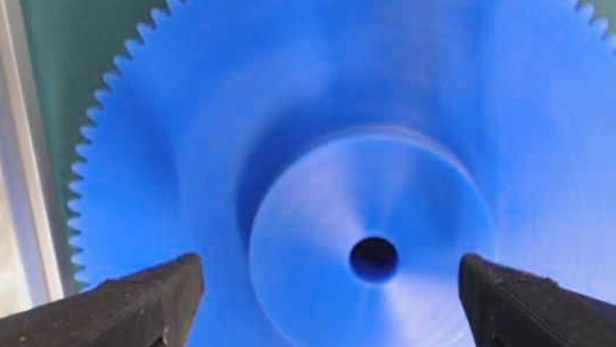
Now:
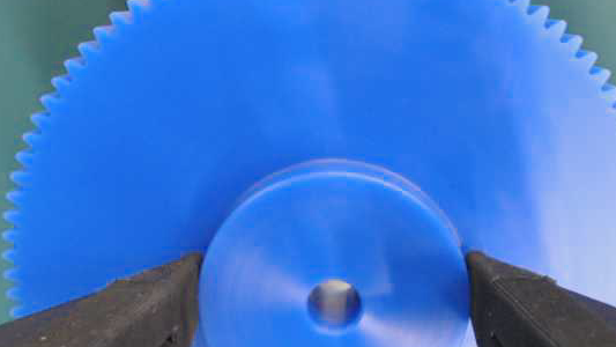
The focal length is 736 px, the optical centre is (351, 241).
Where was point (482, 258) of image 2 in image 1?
moved
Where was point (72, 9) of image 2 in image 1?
out of view
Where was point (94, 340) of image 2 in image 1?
on the gripper
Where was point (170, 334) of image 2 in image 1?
on the gripper
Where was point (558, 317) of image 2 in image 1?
on the gripper
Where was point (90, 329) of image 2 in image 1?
on the gripper
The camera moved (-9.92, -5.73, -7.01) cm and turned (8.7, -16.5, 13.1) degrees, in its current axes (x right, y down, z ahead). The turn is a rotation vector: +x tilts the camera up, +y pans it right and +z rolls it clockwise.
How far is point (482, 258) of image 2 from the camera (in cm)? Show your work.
In image 1: it moved, so can't triangulate
Depth ≈ 15.6 cm
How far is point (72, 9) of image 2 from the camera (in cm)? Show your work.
In image 1: out of view, so can't triangulate
Depth ≈ 29.2 cm
